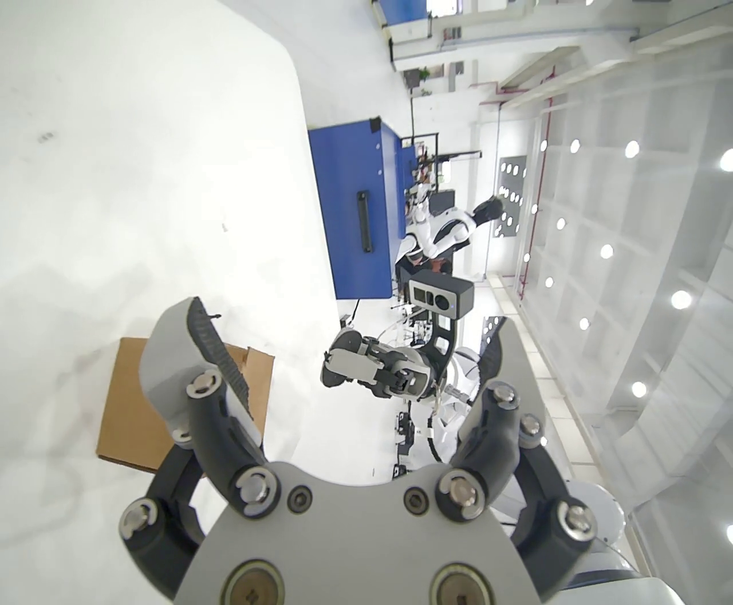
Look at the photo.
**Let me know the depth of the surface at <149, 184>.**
21.2 cm

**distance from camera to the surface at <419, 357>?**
30.9 cm

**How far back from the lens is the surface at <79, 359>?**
16.5 cm

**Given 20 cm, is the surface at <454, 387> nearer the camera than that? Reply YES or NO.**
NO

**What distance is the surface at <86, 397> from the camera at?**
16.8 cm

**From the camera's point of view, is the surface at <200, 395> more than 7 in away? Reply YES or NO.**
NO

